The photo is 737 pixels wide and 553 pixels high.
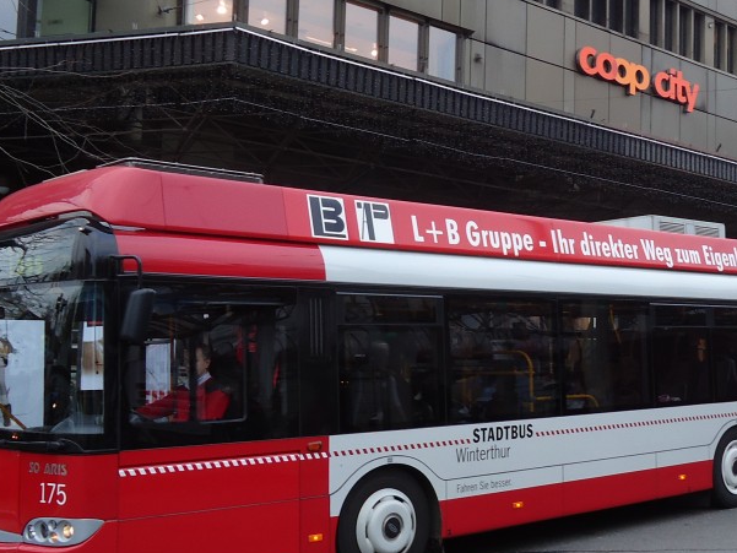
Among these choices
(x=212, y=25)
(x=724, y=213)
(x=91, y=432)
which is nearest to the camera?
(x=91, y=432)

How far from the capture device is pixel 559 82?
24.8 m

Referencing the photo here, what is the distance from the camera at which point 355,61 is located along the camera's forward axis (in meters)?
13.5

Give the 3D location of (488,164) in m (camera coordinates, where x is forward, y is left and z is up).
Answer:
(17.67, -2.19, 2.02)

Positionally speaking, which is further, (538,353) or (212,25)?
(212,25)

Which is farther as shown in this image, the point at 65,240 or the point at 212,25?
the point at 212,25

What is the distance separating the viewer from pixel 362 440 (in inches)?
308

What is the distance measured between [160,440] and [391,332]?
213cm

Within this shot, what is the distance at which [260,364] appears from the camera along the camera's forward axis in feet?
24.1

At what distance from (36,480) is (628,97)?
23.1 meters

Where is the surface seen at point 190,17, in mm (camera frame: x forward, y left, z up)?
(18108, 3114, 4613)

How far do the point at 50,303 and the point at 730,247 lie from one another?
26.4 ft

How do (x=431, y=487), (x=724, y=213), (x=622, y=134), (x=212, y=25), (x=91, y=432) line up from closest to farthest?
(x=91, y=432) → (x=431, y=487) → (x=212, y=25) → (x=622, y=134) → (x=724, y=213)

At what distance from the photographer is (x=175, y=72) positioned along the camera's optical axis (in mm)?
12890

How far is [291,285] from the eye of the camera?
755cm

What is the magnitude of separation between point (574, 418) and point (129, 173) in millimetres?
4781

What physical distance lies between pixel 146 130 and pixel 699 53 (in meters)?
20.6

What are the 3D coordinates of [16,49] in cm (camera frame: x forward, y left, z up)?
(1340, 447, 292)

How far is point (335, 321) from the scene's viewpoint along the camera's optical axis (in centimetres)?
776

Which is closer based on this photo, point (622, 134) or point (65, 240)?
point (65, 240)

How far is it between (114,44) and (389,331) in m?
6.85

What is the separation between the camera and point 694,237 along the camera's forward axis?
37.1ft

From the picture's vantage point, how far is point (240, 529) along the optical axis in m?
7.14
